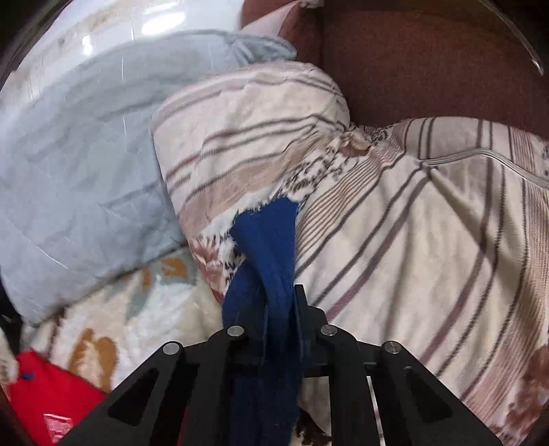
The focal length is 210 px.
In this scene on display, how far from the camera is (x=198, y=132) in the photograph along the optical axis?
17.1 cm

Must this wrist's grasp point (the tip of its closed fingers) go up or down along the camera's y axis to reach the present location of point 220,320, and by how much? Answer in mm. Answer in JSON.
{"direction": "down", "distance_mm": 40}

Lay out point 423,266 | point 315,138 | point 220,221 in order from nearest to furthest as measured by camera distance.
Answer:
point 423,266 < point 220,221 < point 315,138

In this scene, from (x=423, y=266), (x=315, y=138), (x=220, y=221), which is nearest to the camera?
(x=423, y=266)

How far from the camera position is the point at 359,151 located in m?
0.18

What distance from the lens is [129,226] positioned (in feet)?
0.66

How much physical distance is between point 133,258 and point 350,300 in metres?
0.24

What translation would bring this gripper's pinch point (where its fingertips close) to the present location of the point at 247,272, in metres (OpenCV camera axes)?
(-0.019, -0.013, -0.004)

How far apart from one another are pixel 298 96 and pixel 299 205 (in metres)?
0.14

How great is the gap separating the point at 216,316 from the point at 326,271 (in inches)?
4.41

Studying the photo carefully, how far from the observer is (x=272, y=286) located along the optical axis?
10.6cm

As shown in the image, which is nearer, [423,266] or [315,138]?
[423,266]

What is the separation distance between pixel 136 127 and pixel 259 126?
0.17 meters

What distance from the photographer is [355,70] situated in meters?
0.25

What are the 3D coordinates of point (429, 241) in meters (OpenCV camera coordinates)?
(0.088, 0.004, 0.100)

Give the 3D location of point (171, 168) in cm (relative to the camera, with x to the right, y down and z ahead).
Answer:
(-10.0, -6.2, 17.3)

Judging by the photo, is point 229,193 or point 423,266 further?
point 229,193

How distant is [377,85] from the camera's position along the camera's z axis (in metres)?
0.23

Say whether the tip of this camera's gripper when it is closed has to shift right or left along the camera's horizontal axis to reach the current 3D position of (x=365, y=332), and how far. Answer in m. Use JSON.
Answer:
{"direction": "right", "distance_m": 0.043}

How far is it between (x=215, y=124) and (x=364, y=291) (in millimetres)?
184

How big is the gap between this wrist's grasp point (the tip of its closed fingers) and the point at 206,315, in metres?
0.09

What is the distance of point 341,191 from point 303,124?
0.10 metres

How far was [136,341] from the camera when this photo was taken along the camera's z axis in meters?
0.16

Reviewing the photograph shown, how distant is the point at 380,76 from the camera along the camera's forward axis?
210 millimetres

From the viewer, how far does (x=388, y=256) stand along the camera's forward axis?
108 mm

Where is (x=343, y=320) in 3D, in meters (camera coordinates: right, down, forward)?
(0.035, 0.046, 0.102)

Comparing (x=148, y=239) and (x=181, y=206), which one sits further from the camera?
(x=148, y=239)
